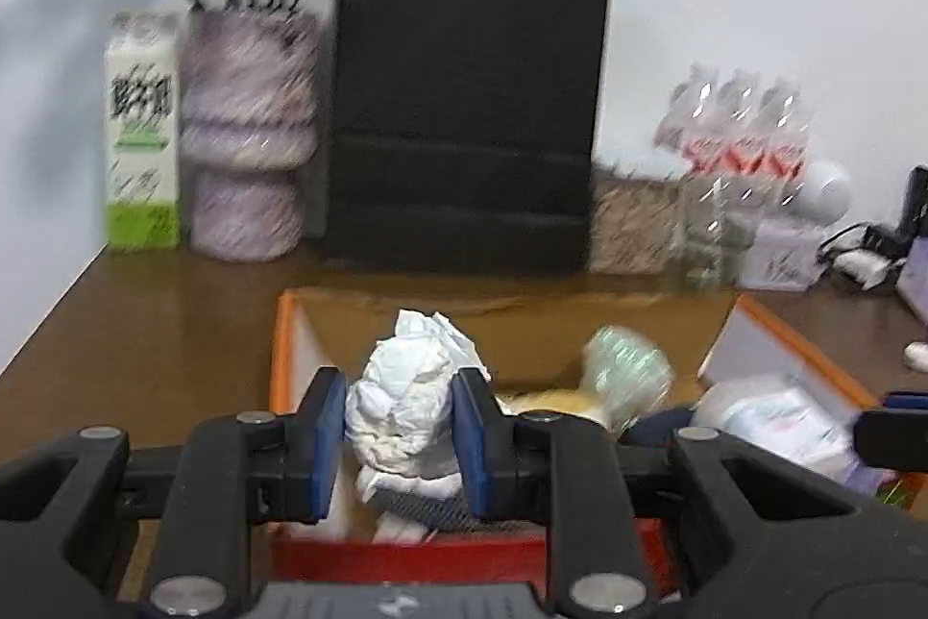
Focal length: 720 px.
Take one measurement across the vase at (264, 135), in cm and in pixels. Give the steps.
Physical size: about 12.9 cm
Endpoints: (182, 134), (315, 137)
Size in pixels = sqrt((315 - 182)^2 + (137 - 134)^2) = 133 px
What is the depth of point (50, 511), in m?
0.07
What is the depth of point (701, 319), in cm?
49.3
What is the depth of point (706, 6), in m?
0.76
